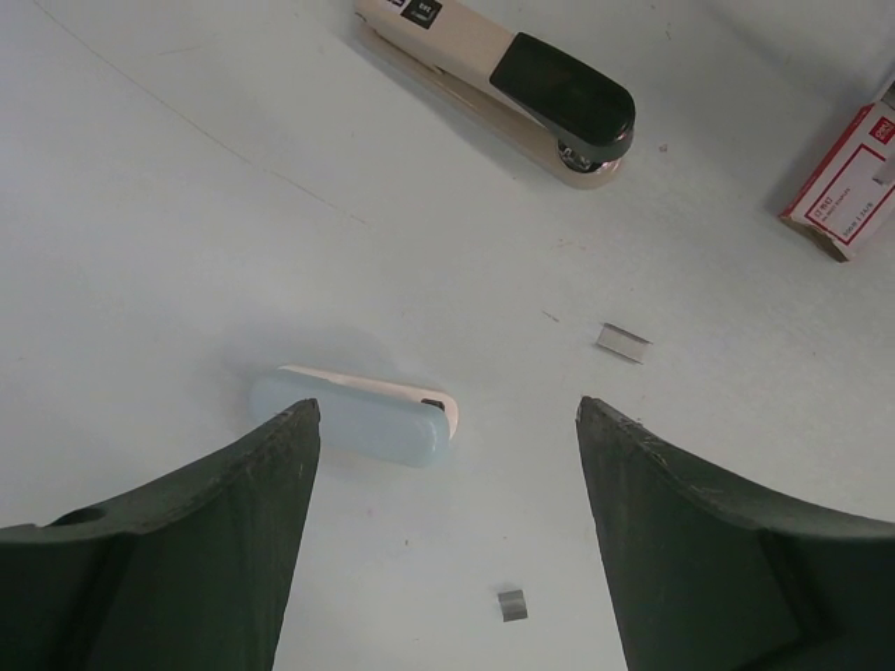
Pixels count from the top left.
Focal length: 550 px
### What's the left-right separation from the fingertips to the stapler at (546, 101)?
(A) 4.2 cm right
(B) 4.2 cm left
(A)

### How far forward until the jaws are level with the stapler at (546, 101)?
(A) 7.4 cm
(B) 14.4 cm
(B)

